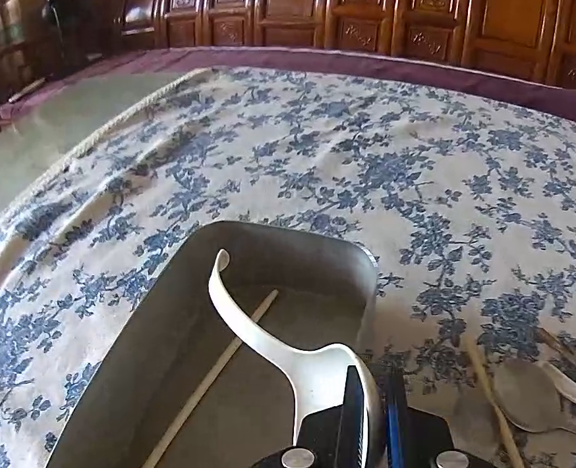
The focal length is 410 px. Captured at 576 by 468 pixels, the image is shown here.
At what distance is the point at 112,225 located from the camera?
0.370 metres

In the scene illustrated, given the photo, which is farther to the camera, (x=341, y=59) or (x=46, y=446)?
(x=341, y=59)

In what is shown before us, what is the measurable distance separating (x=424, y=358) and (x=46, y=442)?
0.828ft

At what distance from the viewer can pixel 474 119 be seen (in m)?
0.498

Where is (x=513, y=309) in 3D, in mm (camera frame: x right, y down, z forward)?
(158, 51, 251)

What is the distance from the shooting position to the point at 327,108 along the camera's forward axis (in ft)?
1.743

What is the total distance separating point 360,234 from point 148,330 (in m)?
0.182

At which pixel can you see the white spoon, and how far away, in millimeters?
(304,357), 146 millimeters

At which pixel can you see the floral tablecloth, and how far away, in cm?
(508, 205), 34.4 cm

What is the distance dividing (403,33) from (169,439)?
4.084 ft

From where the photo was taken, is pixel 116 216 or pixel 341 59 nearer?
pixel 116 216

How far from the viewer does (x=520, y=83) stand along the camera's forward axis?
3.134 feet

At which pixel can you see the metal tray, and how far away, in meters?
(165,311), 0.236 meters

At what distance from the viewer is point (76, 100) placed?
731 millimetres

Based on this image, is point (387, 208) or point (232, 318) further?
point (387, 208)

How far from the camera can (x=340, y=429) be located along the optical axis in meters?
0.089

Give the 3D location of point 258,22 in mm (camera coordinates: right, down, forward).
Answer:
(-136, -744, 1299)

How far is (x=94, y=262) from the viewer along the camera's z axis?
32.9 centimetres

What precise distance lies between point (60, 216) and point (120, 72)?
3.615ft

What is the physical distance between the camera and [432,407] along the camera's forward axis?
0.672ft
